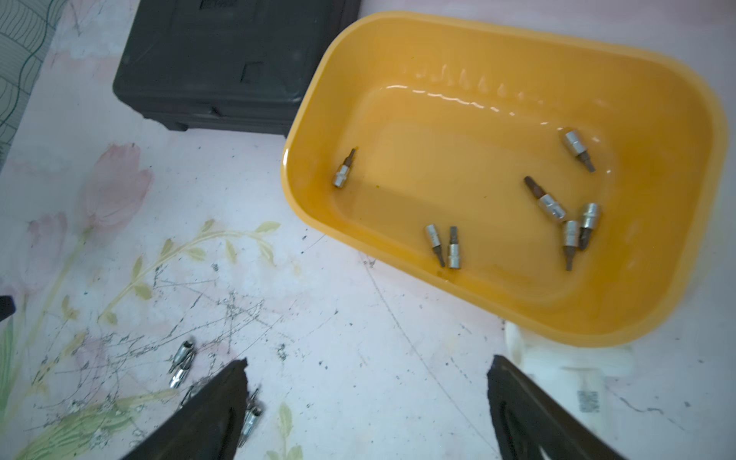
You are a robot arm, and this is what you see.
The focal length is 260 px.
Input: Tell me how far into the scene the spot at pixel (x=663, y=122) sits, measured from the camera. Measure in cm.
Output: 15.3 centimetres
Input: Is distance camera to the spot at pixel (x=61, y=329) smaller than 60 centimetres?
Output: yes
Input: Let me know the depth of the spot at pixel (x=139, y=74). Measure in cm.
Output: 25.3 centimetres
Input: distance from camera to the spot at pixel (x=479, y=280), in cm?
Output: 20.2 centimetres
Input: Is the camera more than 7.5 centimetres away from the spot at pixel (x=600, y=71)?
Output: yes
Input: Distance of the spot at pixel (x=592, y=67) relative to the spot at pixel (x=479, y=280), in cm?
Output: 14.9 centimetres
